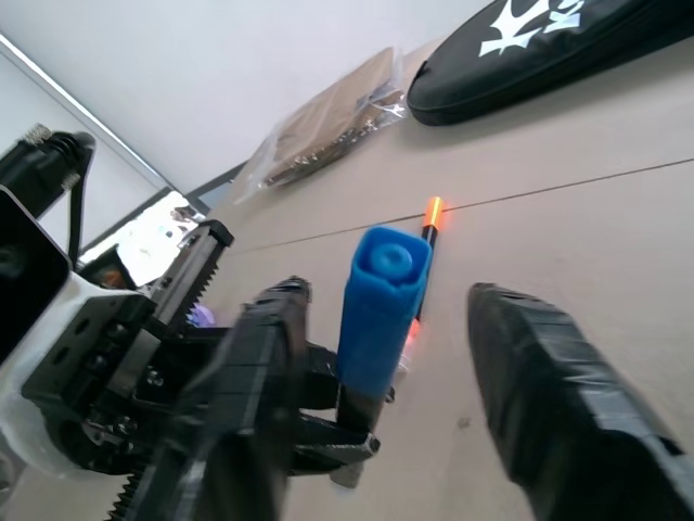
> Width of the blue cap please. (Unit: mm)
15 millimeters.
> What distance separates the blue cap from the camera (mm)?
89 millimeters.
